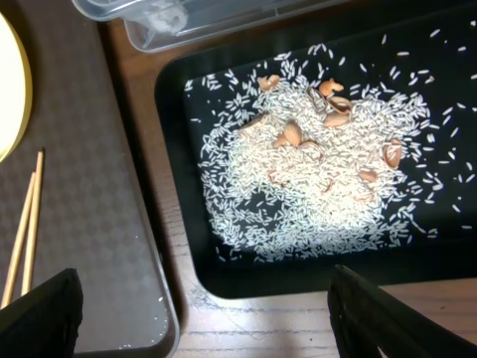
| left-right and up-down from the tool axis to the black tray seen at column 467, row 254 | 19 centimeters to the right, then 8 centimeters down |
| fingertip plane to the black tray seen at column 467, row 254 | 12 centimeters |
